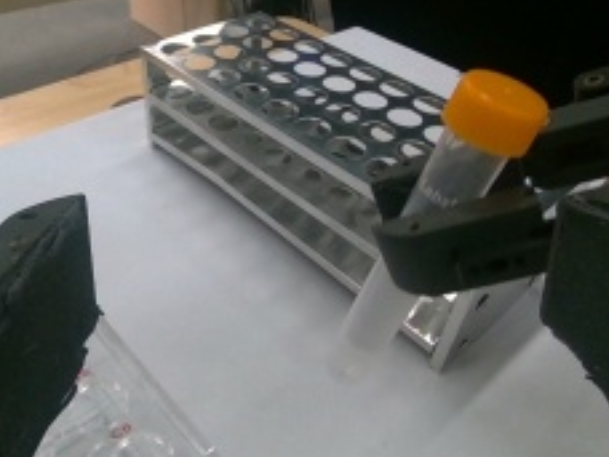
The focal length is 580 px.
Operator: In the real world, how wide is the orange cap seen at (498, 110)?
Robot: 2.0 cm
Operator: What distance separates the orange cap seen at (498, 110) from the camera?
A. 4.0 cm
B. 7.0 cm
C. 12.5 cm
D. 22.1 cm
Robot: C.
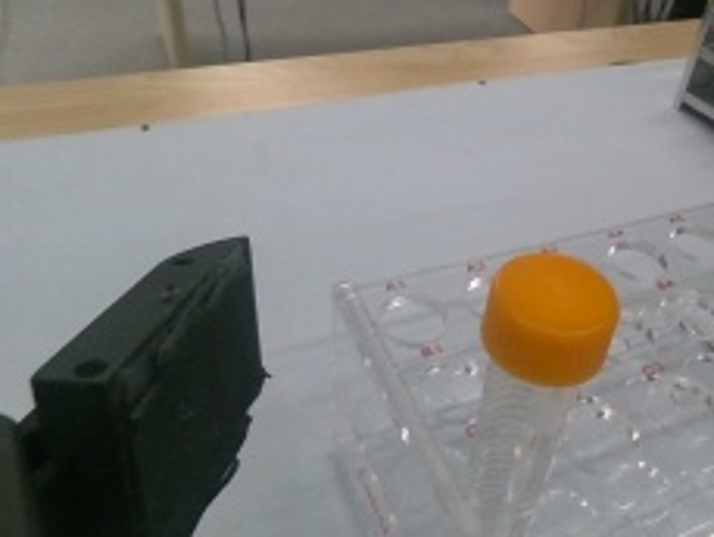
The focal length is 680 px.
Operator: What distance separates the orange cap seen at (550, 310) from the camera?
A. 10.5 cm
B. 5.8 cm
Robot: A.
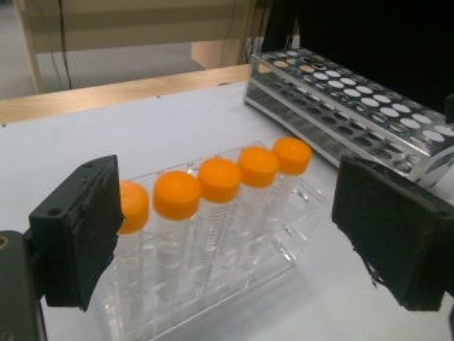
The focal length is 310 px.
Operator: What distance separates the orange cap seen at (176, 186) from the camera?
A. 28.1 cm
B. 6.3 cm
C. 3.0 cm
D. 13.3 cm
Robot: D.
